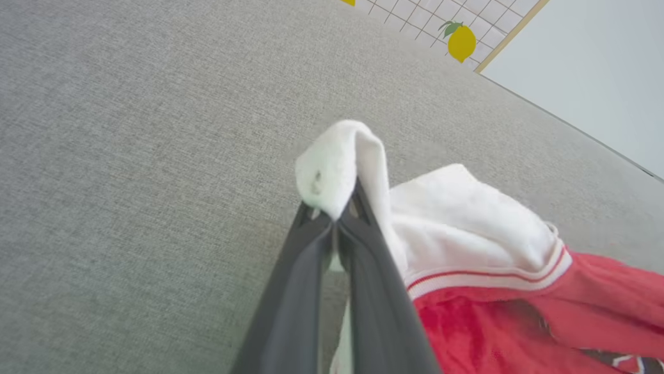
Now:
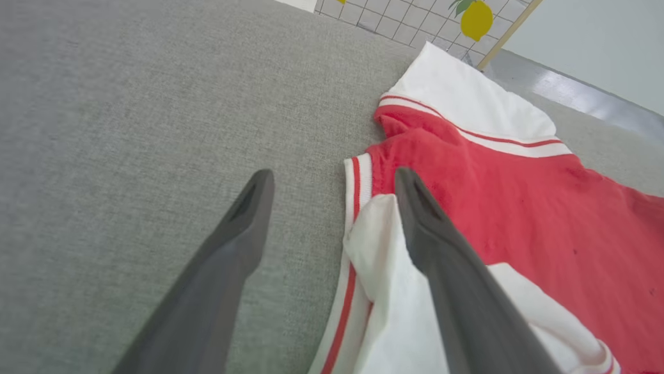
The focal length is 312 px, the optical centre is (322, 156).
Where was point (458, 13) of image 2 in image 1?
[446, 35]
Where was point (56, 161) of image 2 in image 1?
[140, 17]
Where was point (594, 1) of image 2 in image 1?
[567, 43]
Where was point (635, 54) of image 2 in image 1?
[602, 96]
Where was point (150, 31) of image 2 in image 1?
out of view
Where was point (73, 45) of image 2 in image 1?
out of view
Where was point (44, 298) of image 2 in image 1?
[129, 79]
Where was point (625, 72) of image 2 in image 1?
[594, 111]
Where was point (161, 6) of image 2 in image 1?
out of view
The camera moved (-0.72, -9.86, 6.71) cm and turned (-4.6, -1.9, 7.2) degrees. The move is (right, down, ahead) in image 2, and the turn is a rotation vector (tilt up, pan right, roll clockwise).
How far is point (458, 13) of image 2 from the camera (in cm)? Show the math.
Match in image 1: (446, 35)
Lens distortion: small
Corrected for the turn = (446, 35) rotated by (4.6, 1.9, -7.2) degrees = (444, -13)
Parallax in y = -13 - 13 = -26 px
Pixels from centre = -13 - 156 = -169 px
Depth = (focal length * move down - pixels from centre * move ahead) / parallax = (312 * (-9.86) - (-169) * 6.71) / (-26) = (-3076.32 - (-1133.99)) / (-26) = -1942.33 / (-26) = 74.7 cm
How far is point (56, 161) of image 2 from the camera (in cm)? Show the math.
Match in image 1: (140, 17)
Lens distortion: too large to triangulate
Estimated depth ≈ 14.0 cm
